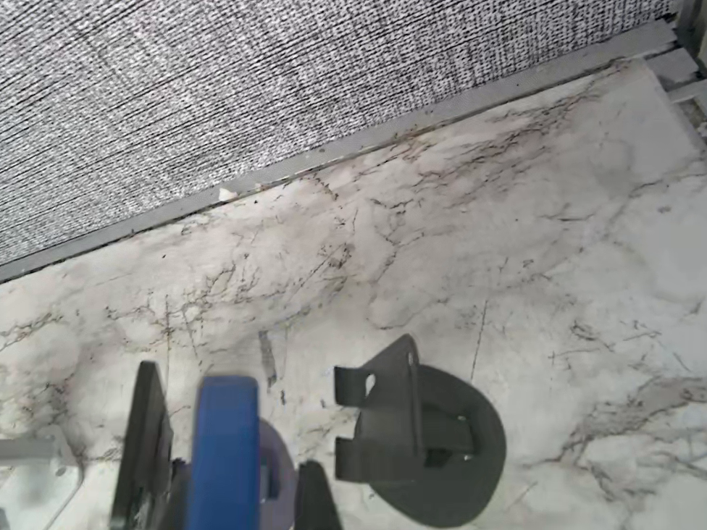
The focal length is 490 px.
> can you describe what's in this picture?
a dark stand with a round base sits on a white marble-patterned surface, with a blue object between dark gripper parts, part of a white item at the left edge, and a grey woven-looking panel behind.
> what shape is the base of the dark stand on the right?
round, like a disc
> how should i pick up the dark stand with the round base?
grip its upright part gently and lift straight up
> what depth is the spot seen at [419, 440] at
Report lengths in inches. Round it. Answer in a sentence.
The distance between the lens and the spot seen at [419, 440] is 9 in.
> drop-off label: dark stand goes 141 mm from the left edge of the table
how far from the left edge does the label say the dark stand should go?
141 mm
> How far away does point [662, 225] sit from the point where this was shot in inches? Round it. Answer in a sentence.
The depth at point [662, 225] is 13 in.
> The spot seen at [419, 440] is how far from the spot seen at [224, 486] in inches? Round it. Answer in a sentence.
The distance separating the spot seen at [224, 486] and the spot seen at [419, 440] is roughly 7 in.
